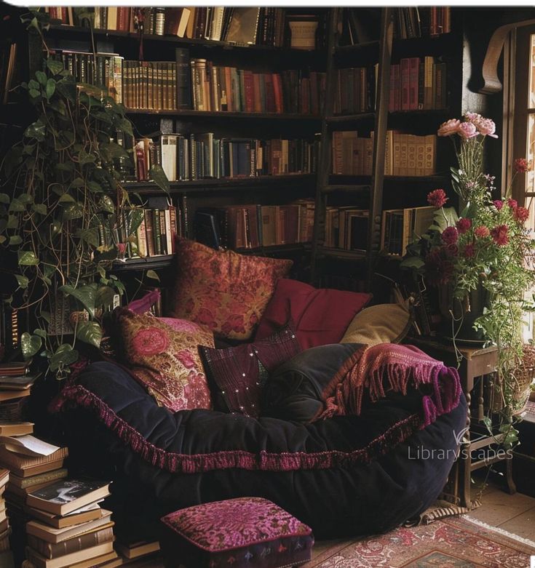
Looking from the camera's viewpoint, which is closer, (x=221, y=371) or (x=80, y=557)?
(x=80, y=557)

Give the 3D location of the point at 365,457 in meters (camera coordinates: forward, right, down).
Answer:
(2.64, 0.37, 0.65)

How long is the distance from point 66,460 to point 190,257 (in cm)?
117

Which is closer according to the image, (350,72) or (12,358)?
(12,358)

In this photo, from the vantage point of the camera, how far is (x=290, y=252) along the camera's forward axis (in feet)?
13.6

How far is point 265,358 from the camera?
314 cm

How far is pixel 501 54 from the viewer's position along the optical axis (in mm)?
3400

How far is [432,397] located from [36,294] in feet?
5.84

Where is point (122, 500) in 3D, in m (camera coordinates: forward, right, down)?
(2.62, -0.54, 0.81)

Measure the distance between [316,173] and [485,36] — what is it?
1219 mm

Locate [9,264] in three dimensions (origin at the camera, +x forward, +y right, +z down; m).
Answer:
(3.16, -1.16, -0.09)

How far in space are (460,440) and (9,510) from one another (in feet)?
5.96

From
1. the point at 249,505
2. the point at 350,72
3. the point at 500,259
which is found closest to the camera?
the point at 249,505

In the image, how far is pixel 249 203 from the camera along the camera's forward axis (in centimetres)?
417

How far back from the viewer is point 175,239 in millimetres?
3611

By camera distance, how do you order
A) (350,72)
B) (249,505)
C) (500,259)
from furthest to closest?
(350,72)
(500,259)
(249,505)

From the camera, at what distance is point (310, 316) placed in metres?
3.37

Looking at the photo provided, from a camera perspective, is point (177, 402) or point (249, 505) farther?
point (177, 402)

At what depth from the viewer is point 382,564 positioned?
257 centimetres

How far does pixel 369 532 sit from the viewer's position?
274 cm

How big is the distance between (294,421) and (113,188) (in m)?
1.30

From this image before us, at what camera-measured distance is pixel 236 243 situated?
385 centimetres

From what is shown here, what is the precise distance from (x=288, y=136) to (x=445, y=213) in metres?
1.47
